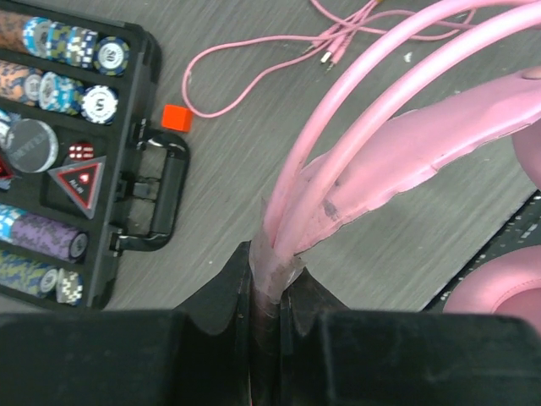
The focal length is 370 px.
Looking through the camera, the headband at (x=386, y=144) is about 10.6 centimetres away.
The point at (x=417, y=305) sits 40.6 centimetres from the camera.
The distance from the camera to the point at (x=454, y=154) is 9.9 centimetres.
